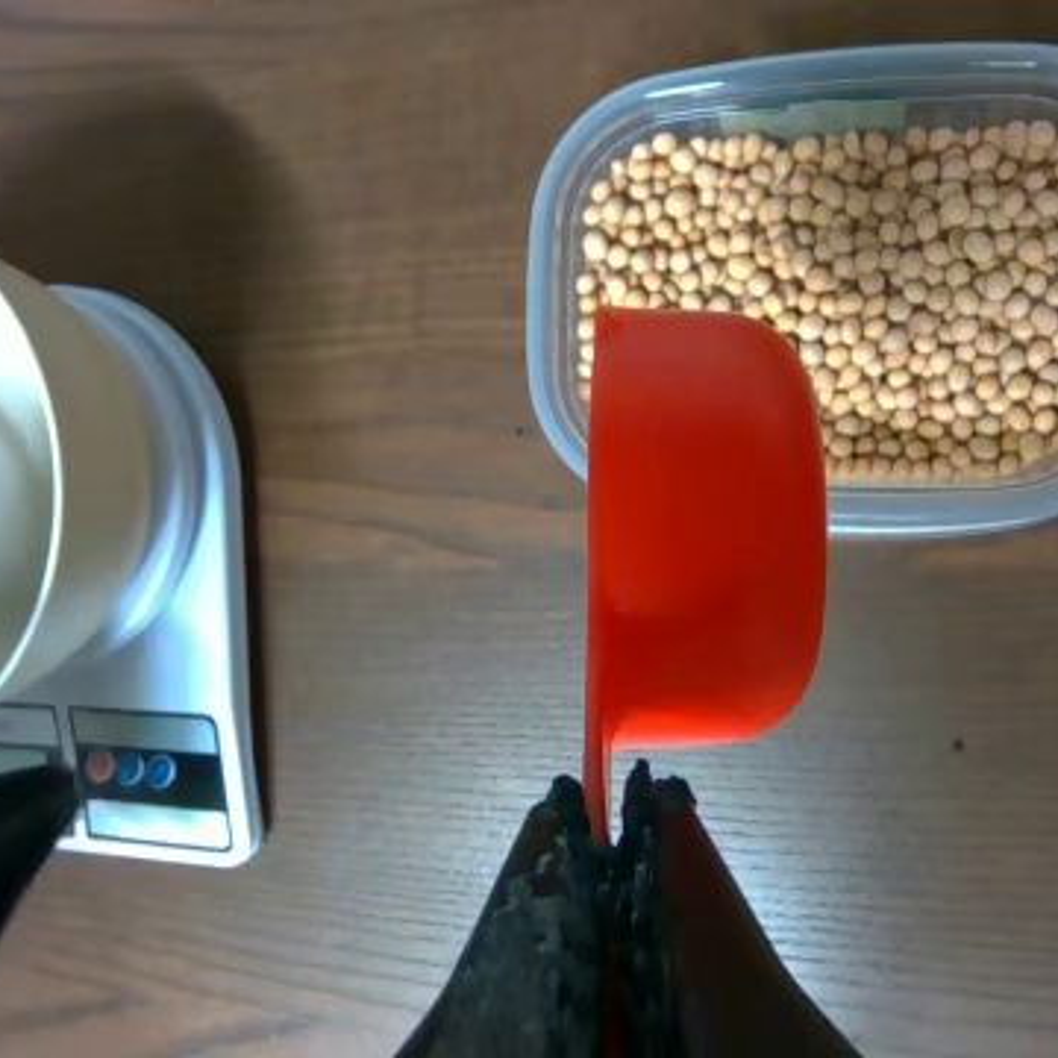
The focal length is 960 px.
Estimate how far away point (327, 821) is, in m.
0.365
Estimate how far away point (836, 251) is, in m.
0.255
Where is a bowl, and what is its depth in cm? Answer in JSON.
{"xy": [959, 86], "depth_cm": 23.5}
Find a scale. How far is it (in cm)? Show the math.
Position in the image: (136, 715)
Endpoints: (74, 852), (211, 377)
Apparent size = √((211 - 74)² + (852 - 377)²) = 494 px
Actual size ≈ 19.9 cm
Depth = focal length × actual size / apparent size = 960 × 19.9 / 494 = 38.7 cm
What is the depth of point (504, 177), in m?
0.333
